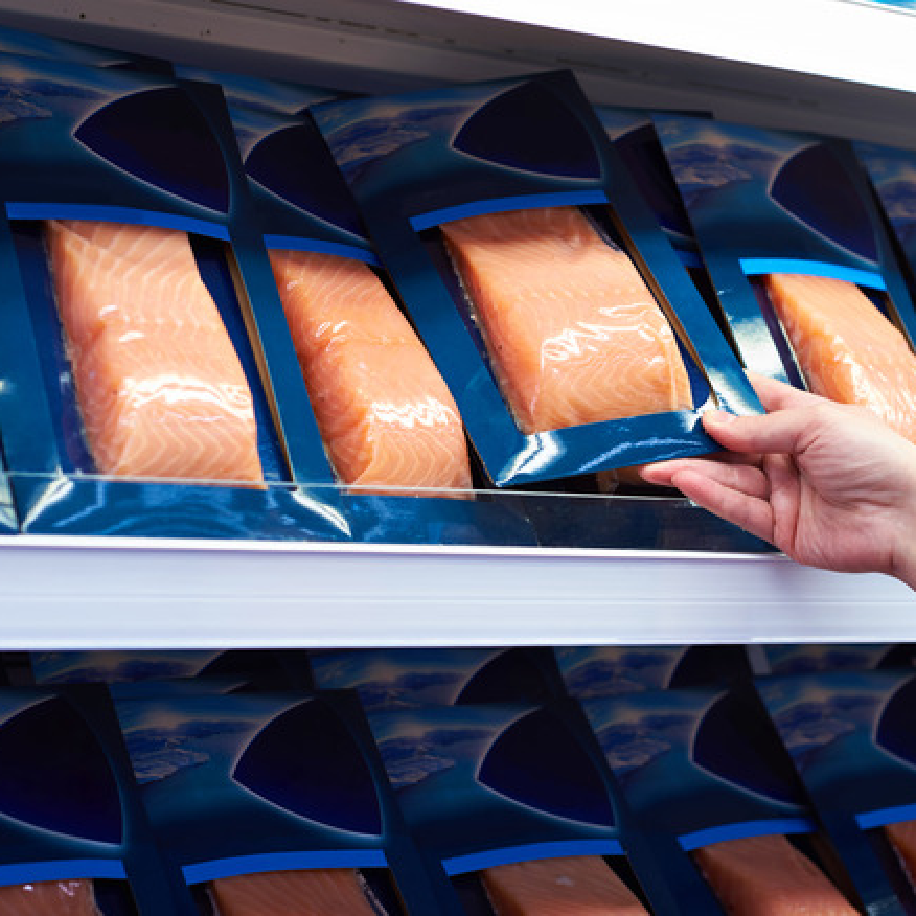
distance from camera to the blue packaging at pixel [109, 178] (inches)? -> Its depth is about 30.5 inches.
please estimate depth for the surface at [787, 358]
Use inches. -> The camera is 34.8 inches from the surface at [787, 358].
Estimate how far from the lens the surface at [116, 561] is. Use inches. -> Looks like 25.3 inches.
